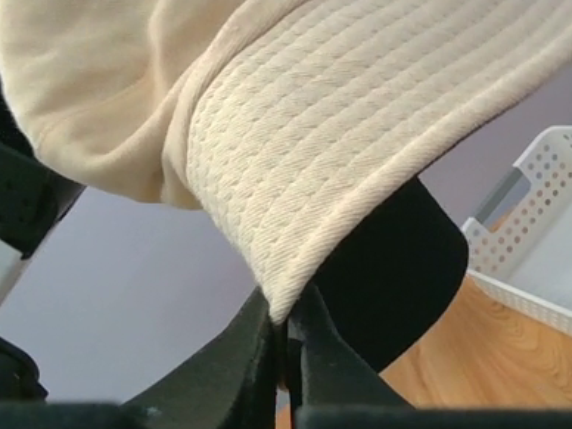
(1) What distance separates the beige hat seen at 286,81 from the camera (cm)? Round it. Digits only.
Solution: 13
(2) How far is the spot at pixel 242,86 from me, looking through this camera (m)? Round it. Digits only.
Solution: 0.14
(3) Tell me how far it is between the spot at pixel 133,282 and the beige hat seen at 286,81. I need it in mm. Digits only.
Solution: 804
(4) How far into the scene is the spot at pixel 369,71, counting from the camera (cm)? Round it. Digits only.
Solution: 13
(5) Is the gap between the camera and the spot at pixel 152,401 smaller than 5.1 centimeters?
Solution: no
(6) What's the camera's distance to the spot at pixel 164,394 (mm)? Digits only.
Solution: 83
